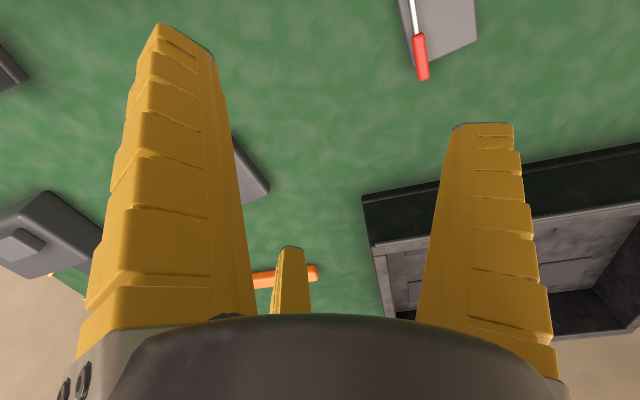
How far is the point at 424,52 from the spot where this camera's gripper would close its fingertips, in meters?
0.38

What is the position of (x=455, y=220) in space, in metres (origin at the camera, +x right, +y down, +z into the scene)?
(0.039, 0.006, 0.080)

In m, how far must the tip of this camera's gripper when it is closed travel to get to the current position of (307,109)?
0.41

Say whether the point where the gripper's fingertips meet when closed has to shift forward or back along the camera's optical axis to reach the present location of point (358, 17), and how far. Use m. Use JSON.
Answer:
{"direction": "forward", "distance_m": 0.283}

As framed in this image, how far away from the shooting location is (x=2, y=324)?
168.9cm

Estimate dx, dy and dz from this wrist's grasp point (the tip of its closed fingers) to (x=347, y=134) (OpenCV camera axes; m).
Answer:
(0.054, -0.112, 0.409)

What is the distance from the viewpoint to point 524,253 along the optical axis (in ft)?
0.22

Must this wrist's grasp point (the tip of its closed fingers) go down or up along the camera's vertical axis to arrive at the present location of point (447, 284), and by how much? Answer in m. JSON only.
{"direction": "down", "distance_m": 0.037}

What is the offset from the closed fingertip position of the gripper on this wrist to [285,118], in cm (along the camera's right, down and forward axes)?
(-6.5, -13.6, 38.7)

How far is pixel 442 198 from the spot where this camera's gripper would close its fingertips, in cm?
6.2

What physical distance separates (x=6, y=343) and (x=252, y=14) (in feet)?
8.18

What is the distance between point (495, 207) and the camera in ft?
0.26

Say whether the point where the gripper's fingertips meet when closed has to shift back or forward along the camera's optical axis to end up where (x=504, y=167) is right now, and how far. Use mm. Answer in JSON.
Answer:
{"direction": "back", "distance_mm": 45}

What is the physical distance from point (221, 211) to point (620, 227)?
3.206 feet

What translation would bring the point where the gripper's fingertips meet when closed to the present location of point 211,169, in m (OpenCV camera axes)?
(-0.026, 0.009, -0.068)

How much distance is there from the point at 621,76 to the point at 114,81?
86.9cm

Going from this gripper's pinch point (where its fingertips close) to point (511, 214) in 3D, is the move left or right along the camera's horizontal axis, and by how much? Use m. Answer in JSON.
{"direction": "right", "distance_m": 0.052}

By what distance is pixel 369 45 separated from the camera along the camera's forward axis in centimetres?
44.2

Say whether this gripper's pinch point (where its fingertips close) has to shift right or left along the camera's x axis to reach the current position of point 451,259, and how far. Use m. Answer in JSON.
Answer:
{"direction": "right", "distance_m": 0.034}

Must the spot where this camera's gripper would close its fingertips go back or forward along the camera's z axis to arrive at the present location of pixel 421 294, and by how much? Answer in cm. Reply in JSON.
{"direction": "back", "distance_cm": 6.7}
